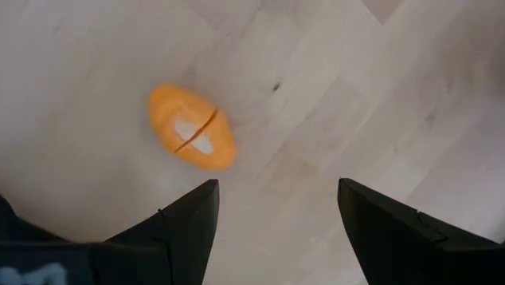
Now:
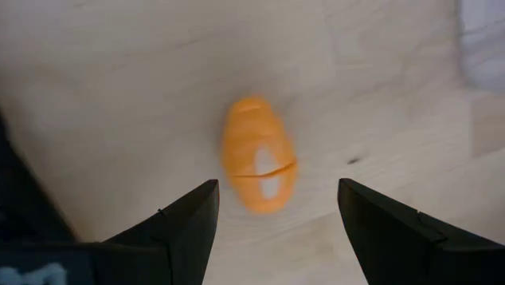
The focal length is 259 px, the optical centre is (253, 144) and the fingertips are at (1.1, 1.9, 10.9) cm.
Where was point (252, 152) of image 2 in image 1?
[174, 125]
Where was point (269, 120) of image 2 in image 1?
[175, 94]
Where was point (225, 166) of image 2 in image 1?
[165, 147]
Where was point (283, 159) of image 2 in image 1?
[199, 118]
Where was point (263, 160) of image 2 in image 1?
[185, 127]
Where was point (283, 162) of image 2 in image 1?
[202, 120]
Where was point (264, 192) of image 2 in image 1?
[203, 151]
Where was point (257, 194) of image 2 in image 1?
[200, 155]
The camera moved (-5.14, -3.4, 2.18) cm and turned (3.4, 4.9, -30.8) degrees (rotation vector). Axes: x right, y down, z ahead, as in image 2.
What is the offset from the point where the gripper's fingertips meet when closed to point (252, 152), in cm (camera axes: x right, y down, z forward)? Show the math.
Match in image 1: (174, 125)
Lens distortion: small
Without the rotation = (174, 125) rotated by (-3.4, -4.9, 30.8) degrees = (168, 95)
Shift in x = 168 - 252 = -84 px
Pixels from centre = 168 - 253 = -85 px
Depth = (focal length * move right - pixels from centre * move ahead) / shift = (259 * (-5.14) - (-85) * 2.18) / (-84) = (-1331.26 - (-185.3)) / (-84) = -1145.96 / (-84) = 13.6 cm
Right of the camera = (x - centre x) * depth / focal length = (252 - 253) * 13.6 / 259 = -0.1 cm
Down from the camera = (y - centre y) * depth / focal length = (152 - 144) * 13.6 / 259 = 0.4 cm
Offset = (right, down, depth) - fingertips = (-0.1, 0.4, 13.6) - (1.1, 1.9, 10.9) = (-1.2, -1.5, 2.7) cm
Between the fingers? no
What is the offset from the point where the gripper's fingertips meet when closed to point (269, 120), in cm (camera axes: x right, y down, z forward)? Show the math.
Match in image 1: (175, 94)
Lens distortion: small
Without the rotation = (175, 94) rotated by (-3.4, -4.9, 30.8) degrees = (186, 69)
Shift in x = 186 - 269 = -83 px
Pixels from centre = 186 - 253 = -67 px
Depth = (focal length * move right - pixels from centre * move ahead) / shift = (259 * (-5.14) - (-67) * 2.18) / (-83) = (-1331.26 - (-146.06)) / (-83) = -1185.2 / (-83) = 14.3 cm
Right of the camera = (x - centre x) * depth / focal length = (269 - 253) * 14.3 / 259 = 0.9 cm
Down from the camera = (y - centre y) * depth / focal length = (120 - 144) * 14.3 / 259 = -1.3 cm
Offset = (right, down, depth) - fingertips = (0.9, -1.3, 14.3) - (1.1, 1.9, 10.9) = (-0.2, -3.2, 3.4) cm
Between the fingers? no
